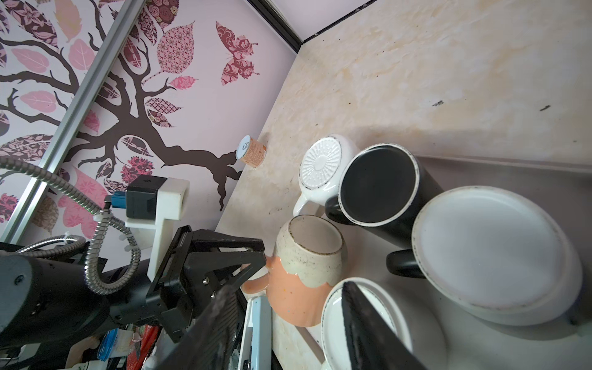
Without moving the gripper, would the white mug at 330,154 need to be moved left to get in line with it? Yes
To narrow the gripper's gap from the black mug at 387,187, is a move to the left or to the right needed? Right
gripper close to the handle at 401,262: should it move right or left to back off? Left
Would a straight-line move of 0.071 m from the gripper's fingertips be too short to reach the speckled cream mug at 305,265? Yes
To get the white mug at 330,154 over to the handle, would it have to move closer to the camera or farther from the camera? Closer
